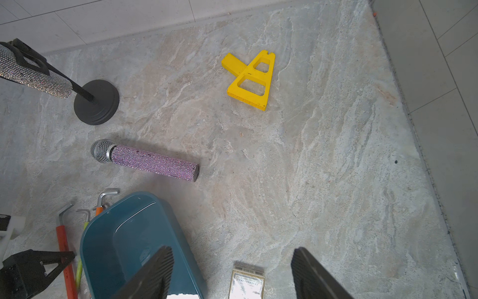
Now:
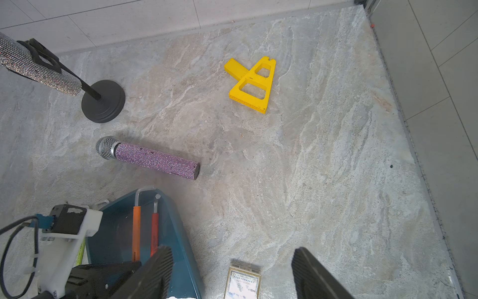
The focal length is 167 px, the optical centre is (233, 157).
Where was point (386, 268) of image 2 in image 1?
[392, 266]
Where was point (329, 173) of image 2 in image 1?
[332, 170]
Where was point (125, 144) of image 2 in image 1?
[121, 147]
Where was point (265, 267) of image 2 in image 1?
[268, 268]
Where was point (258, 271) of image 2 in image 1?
[262, 273]
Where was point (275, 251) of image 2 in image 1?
[279, 252]
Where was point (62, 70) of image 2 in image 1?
[50, 72]
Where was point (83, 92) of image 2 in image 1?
[74, 93]
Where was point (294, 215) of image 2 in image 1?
[297, 215]
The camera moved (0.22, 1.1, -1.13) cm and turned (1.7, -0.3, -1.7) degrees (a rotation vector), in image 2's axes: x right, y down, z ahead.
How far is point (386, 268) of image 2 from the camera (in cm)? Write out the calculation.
Match in image 1: (392, 266)
Lens distortion: small, but non-square pixels can throw off triangulation
Depth by eye ≈ 30.0 cm
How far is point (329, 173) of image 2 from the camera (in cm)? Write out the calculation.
Match in image 1: (332, 170)
Lens distortion: small
Without the rotation = (332, 170) rotated by (-1.7, 0.3, 1.7) degrees = (333, 178)
Parallax in y = 178 - 173 = 5 px, too small to triangulate
Depth by eye ≈ 35.7 cm
